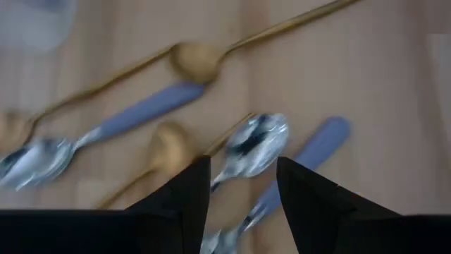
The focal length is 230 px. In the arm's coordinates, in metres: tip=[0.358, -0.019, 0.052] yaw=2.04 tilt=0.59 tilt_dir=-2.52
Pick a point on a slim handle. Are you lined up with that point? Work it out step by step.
Slim handle: at (180, 94)
Going straight down, the gripper lands at: (249, 174)
Offset right in the picture ≈ -0.051 m
Offset up in the picture ≈ 0.061 m
Picture right, in the arm's axes = (cos(yaw), sin(yaw)) = (cos(2.04), sin(2.04)) = (-0.452, 0.892)
Picture up, in the arm's axes = (-sin(yaw), cos(yaw)) = (-0.892, -0.452)
Move = offset right * picture right + offset up * picture up = -0.051 * (-0.452, 0.892) + 0.061 * (-0.892, -0.452) = (-0.031, -0.073) m
Target = tip + move = (0.358, -0.019) + (-0.031, -0.073) = (0.327, -0.092) m
Distance to move = sqrt((-0.031)^2 + (-0.073)^2) = 0.079 m
Lined up (within 0.02 m)? 0.079 >= 0.02, so no
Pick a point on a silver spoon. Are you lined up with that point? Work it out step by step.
Silver spoon: at (35, 164)
Going straight down, the gripper lands at: (249, 174)
Offset right in the picture ≈ -0.155 m
Offset up in the picture ≈ 0.006 m
Picture right, in the arm's axes = (cos(yaw), sin(yaw)) = (cos(2.04), sin(2.04)) = (-0.452, 0.892)
Picture up, in the arm's axes = (-sin(yaw), cos(yaw)) = (-0.892, -0.452)
Move = offset right * picture right + offset up * picture up = -0.155 * (-0.452, 0.892) + 0.006 * (-0.892, -0.452) = (0.065, -0.141) m
Target = tip + move = (0.358, -0.019) + (0.065, -0.141) = (0.423, -0.160) m
Distance to move = sqrt(0.065^2 + (-0.141)^2) = 0.155 m
Lined up (within 0.02 m)? 0.155 >= 0.02, so no
